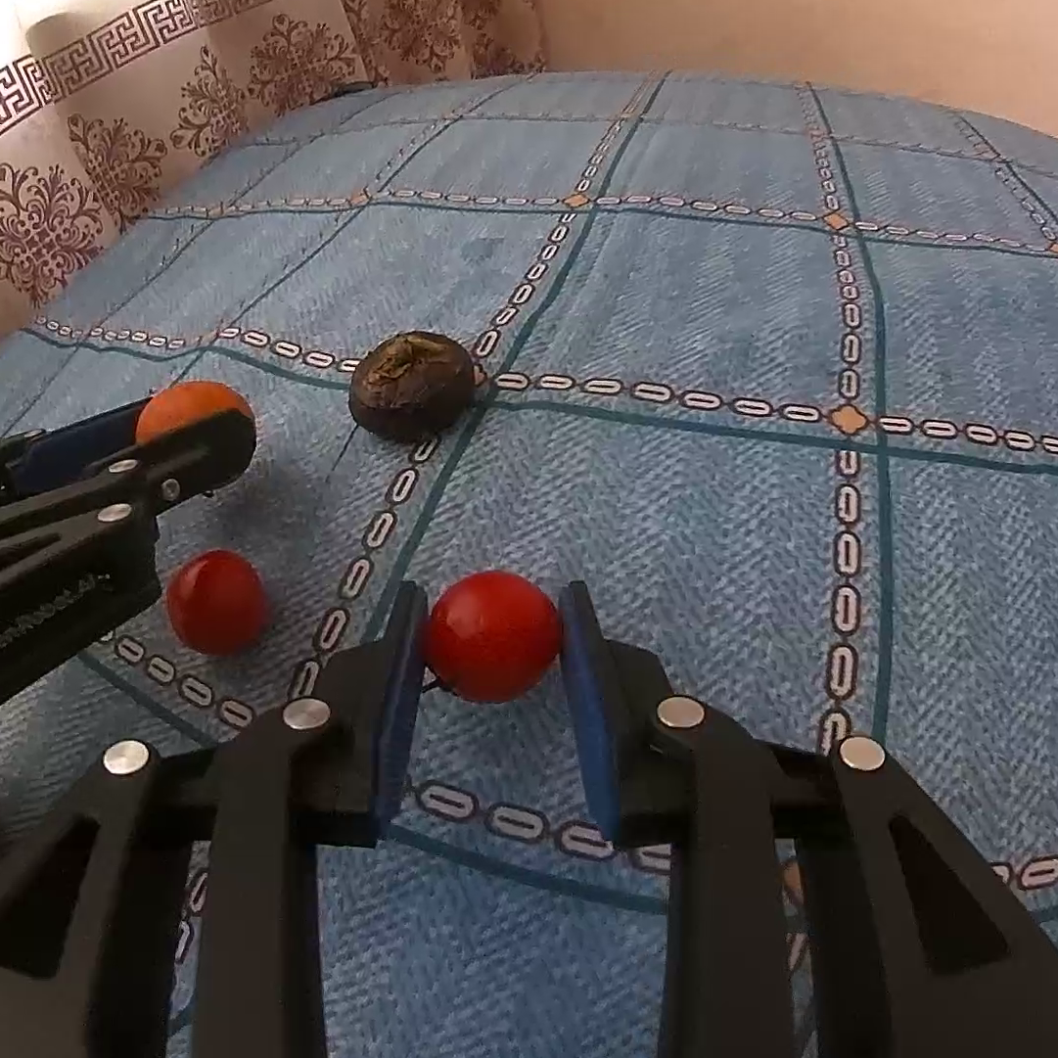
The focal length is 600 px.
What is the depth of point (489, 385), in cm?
20.1
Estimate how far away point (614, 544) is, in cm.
15.1
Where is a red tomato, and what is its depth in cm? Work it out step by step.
Location: (491, 641)
Edges: (454, 691), (527, 581)
Size in the image = sqrt((527 - 454)**2 + (691 - 581)**2) = 132 px
Actual size ~ 2.6 cm
Distance from the camera = focal length * actual size / size in the image = 600 * 2.6 / 132 = 11.8 cm
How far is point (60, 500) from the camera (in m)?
0.099
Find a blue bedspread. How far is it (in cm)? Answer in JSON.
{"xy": [845, 386], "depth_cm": 16.8}
